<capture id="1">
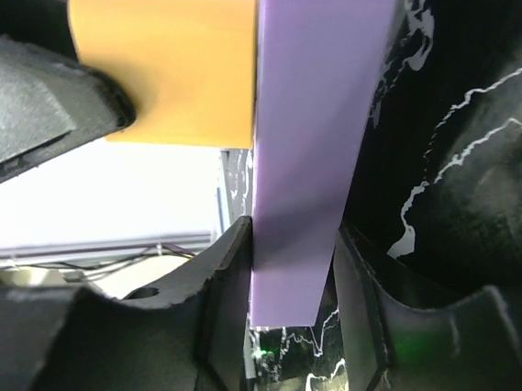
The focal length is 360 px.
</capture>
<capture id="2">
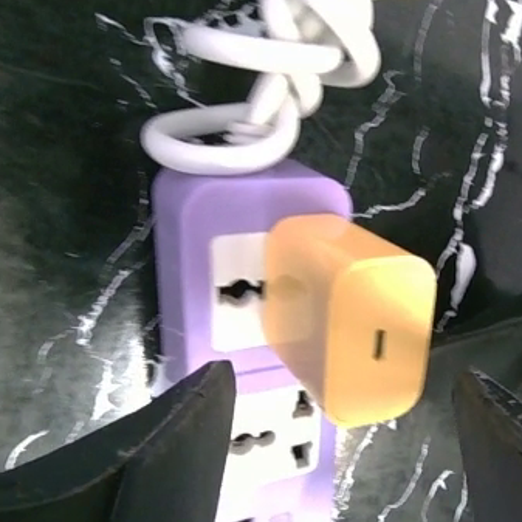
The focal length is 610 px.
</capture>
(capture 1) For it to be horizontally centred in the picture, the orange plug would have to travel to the right.
